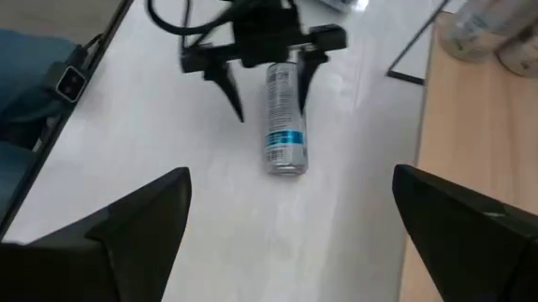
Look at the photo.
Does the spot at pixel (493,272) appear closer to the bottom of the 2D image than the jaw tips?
Yes.
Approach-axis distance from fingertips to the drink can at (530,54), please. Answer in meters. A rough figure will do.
About 0.21 m.
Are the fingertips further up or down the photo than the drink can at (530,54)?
Down.
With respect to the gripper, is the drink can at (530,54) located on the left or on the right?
Right.
